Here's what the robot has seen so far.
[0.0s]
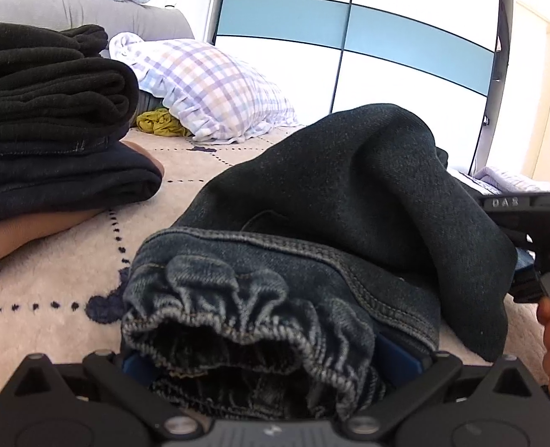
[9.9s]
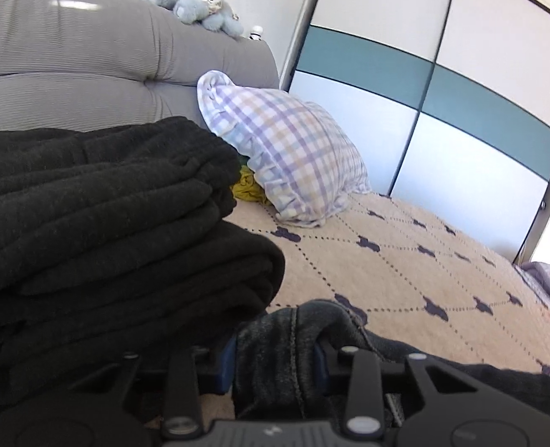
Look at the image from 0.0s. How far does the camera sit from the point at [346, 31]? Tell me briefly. Around 1458 mm.
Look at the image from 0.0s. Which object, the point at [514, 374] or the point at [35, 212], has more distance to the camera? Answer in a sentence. The point at [35, 212] is more distant.
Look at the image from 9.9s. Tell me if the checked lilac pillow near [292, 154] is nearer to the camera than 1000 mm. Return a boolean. True
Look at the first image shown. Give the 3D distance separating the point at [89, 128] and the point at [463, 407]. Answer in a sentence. They're about 262 mm apart.
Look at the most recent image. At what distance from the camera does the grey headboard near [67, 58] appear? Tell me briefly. 331 mm from the camera.
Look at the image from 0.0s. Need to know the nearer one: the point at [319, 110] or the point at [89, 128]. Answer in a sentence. The nearer one is the point at [89, 128].
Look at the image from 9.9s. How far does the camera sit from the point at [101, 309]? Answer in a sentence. I'd say 119 mm.
